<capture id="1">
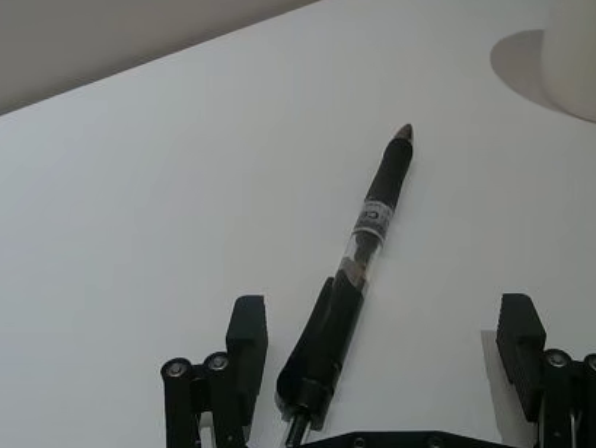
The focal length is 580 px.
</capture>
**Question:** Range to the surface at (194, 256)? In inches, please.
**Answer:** 7.7in

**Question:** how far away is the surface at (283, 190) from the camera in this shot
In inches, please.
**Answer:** 8.5in

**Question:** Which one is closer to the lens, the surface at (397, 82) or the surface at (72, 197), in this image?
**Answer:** The surface at (72, 197)

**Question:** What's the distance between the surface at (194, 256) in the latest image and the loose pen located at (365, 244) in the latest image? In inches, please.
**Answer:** 2.2in

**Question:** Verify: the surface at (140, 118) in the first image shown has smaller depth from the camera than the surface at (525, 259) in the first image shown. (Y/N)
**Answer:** N

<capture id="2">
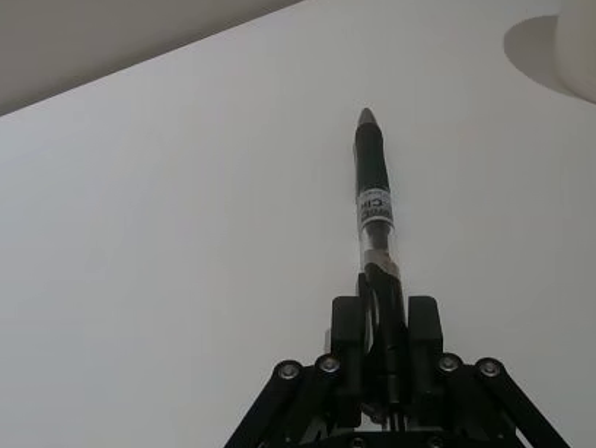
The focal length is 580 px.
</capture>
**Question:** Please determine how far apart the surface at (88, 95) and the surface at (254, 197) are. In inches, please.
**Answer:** 3.8in

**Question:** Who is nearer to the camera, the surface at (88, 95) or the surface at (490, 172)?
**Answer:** The surface at (490, 172)

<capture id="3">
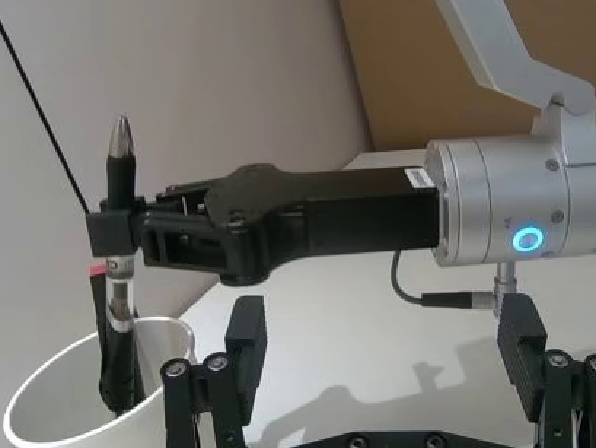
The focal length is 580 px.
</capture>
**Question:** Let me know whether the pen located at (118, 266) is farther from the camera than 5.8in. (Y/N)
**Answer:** Y

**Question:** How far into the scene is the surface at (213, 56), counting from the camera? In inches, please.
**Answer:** 23.6in

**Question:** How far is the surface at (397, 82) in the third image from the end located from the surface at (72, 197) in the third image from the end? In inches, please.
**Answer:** 5.9in

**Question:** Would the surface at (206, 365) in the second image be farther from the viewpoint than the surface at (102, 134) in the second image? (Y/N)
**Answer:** N

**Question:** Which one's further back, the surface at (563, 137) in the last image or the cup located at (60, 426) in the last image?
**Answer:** The cup located at (60, 426) in the last image

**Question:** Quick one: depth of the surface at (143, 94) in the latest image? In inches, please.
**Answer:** 20.8in

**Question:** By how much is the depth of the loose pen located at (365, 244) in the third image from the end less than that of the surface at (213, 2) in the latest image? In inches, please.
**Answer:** 16.2in

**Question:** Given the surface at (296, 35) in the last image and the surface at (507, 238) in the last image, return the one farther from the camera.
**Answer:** The surface at (296, 35) in the last image

